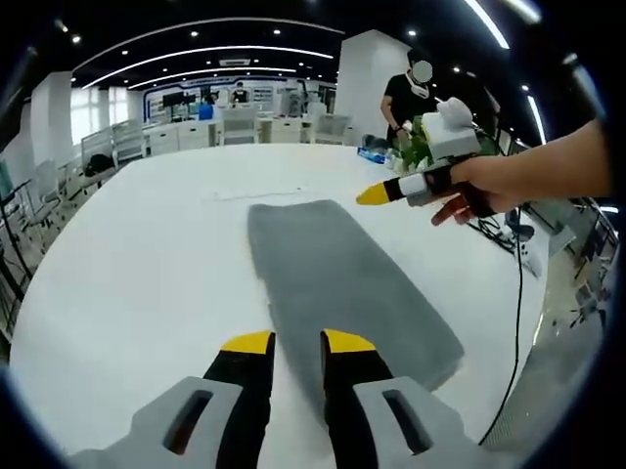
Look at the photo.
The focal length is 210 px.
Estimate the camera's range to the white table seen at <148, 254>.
26.1 cm
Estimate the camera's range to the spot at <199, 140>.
207.9 cm
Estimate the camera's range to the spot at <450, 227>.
45.0 cm
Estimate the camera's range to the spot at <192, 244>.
29.5 cm
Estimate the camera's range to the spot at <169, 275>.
23.9 cm
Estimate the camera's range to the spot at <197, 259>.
27.2 cm
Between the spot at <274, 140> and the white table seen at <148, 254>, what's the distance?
255.4 cm
